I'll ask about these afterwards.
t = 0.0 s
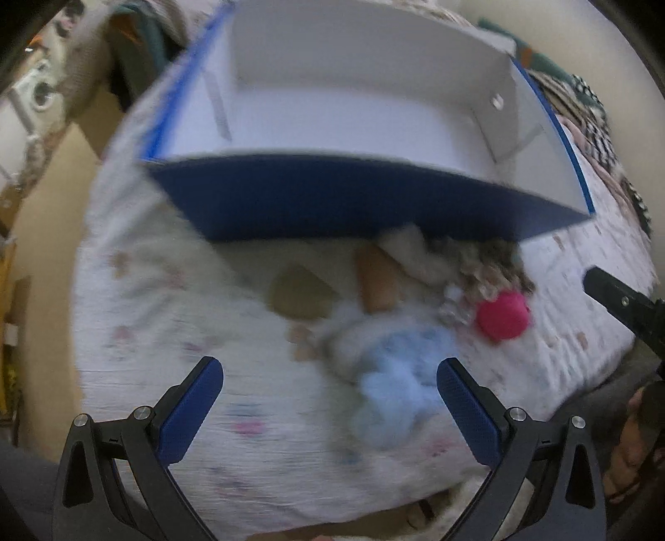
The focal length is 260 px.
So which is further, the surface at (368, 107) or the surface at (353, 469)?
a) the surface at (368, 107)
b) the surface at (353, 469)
a)
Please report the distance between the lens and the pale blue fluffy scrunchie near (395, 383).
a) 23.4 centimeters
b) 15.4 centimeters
b)
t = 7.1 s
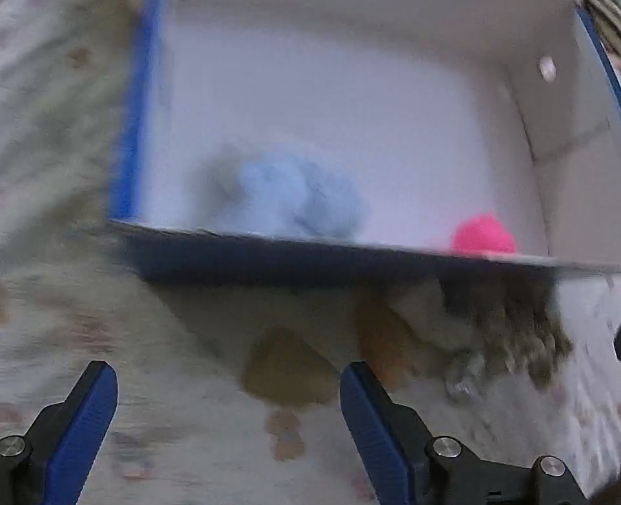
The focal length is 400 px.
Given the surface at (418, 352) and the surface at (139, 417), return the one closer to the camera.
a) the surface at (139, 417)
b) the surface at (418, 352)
a)
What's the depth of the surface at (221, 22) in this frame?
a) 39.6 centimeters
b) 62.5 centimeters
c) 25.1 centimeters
c)
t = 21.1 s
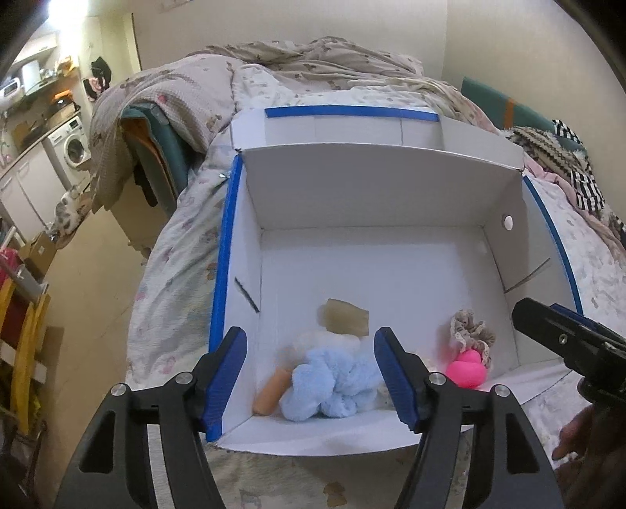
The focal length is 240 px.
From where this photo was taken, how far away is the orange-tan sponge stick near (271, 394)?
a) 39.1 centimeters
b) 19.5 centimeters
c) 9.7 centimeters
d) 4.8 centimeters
b)
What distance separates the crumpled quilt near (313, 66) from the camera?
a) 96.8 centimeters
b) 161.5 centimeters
a)
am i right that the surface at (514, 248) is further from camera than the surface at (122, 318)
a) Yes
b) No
b)
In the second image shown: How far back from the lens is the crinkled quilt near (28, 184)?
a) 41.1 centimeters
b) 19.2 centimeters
b)
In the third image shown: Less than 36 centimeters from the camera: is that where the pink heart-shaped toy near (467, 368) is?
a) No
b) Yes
b)
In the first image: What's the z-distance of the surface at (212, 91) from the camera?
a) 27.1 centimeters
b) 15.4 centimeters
b)
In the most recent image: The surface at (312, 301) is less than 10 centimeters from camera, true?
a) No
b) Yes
a)
